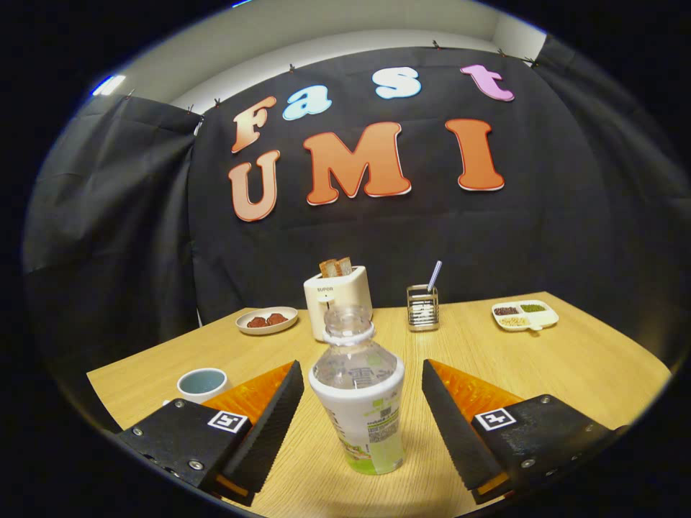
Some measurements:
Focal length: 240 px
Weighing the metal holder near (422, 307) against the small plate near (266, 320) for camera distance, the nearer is the metal holder.
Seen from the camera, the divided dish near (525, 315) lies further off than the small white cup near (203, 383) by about 15.7 cm.
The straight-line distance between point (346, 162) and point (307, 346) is 60.1 cm.
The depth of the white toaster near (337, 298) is 49.2 cm.
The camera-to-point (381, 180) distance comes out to 64.9 cm.
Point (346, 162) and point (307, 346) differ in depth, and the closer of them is point (307, 346).
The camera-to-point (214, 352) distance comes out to 46.7 cm.
